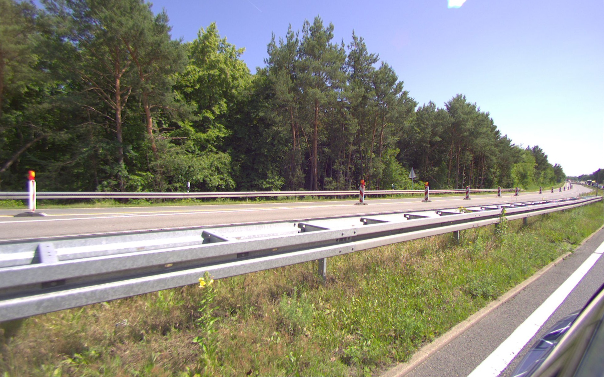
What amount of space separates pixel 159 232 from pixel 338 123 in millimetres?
30831

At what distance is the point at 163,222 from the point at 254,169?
65.9ft

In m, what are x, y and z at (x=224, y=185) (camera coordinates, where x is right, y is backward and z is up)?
(-6.00, -25.43, -0.04)

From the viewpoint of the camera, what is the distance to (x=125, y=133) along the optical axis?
23.3m

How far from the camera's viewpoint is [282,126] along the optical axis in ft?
88.2

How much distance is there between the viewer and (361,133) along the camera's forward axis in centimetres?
3647

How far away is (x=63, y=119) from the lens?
24.6 meters

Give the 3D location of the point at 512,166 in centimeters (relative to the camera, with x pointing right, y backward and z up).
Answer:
(5139, -7479, 431)

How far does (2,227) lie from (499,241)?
11644 mm

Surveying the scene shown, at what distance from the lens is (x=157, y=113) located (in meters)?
26.4

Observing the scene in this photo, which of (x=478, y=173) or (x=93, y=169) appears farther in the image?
(x=478, y=173)

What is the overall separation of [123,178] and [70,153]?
825 cm

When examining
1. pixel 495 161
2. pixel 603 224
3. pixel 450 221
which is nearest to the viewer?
pixel 450 221

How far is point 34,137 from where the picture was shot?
24.1 meters

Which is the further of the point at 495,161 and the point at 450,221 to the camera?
the point at 495,161

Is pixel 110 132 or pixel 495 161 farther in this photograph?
pixel 495 161

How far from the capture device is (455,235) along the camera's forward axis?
6392 millimetres

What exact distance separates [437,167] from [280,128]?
29.0 metres

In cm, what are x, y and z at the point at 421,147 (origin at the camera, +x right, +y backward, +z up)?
(2065, -5234, 611)

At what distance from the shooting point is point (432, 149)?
47.5m

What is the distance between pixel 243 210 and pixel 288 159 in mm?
16687

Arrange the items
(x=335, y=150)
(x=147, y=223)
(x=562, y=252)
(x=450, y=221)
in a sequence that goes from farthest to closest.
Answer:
(x=335, y=150) → (x=147, y=223) → (x=562, y=252) → (x=450, y=221)

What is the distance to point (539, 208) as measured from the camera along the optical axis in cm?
972
